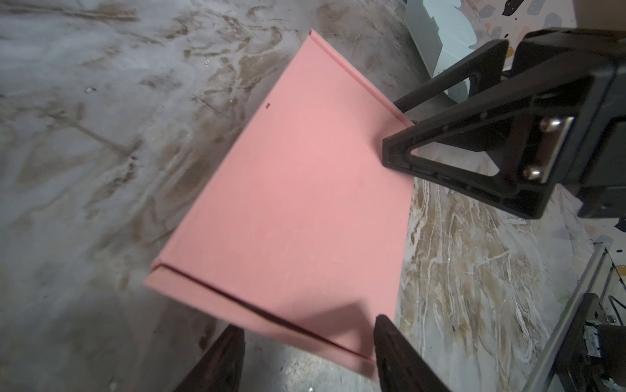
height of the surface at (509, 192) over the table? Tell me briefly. Relative to the table, the height of the surface at (509, 192) is 0.082 m.
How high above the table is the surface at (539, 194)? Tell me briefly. Measured up from the table, the surface at (539, 194) is at 0.091 m.
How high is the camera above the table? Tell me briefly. The lens's height over the table is 0.127 m.
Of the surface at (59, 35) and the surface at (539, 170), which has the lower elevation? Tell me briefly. The one that's lower is the surface at (59, 35).
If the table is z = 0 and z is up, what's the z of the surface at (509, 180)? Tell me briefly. The surface at (509, 180) is 0.084 m above the table.
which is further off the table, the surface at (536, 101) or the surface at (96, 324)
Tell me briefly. The one that's higher is the surface at (536, 101).
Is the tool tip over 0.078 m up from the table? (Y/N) N
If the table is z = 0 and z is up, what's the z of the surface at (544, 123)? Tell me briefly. Relative to the table, the height of the surface at (544, 123) is 0.104 m.
